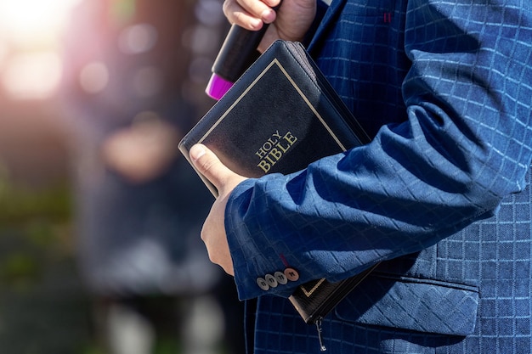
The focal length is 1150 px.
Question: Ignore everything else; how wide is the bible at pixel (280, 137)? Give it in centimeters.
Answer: 17.5cm.

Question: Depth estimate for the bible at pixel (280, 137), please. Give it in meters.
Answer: 1.187m.

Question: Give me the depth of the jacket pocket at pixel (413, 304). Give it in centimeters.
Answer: 115.3cm.

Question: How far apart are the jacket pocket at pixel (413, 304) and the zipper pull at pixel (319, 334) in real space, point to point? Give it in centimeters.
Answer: 10.2cm.

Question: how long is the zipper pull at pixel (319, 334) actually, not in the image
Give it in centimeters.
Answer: 3.4cm.

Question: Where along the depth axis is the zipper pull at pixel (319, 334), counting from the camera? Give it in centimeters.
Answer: 117.9cm.

